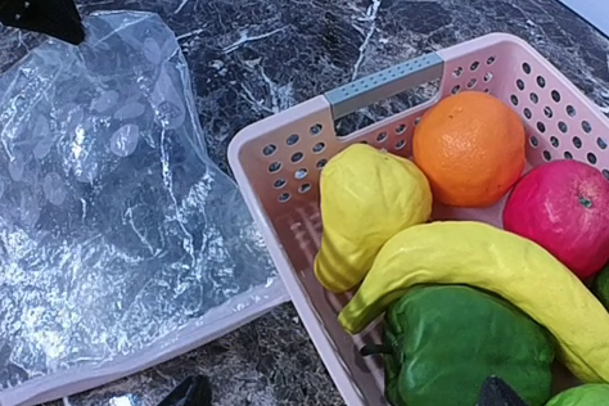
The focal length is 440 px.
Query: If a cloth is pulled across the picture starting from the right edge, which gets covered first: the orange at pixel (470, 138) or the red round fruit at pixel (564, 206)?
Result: The red round fruit.
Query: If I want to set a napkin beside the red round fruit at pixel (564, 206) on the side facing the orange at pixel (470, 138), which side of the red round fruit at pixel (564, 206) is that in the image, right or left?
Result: Left.
